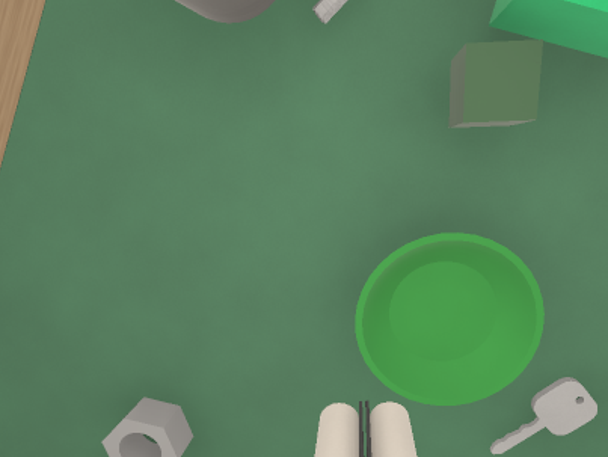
Operator: Identify the one closer to the camera: the block seen at (495, 83) or the nut seen at (142, 450).
Robot: The block.
Operator: Identify the one closer to the camera: the bowl seen at (450, 318) or the surface at (125, 311).
Robot: The bowl seen at (450, 318).
Operator: Identify the one closer to the camera: the surface at (486, 71) or the surface at (427, 267).
Robot: The surface at (486, 71).
Operator: Identify the one closer to the camera: the surface at (290, 297) or the surface at (373, 18).
Robot: The surface at (373, 18).
Operator: Looking at this photo, what's the depth of the surface at (65, 11)?
Robot: About 17.4 cm.
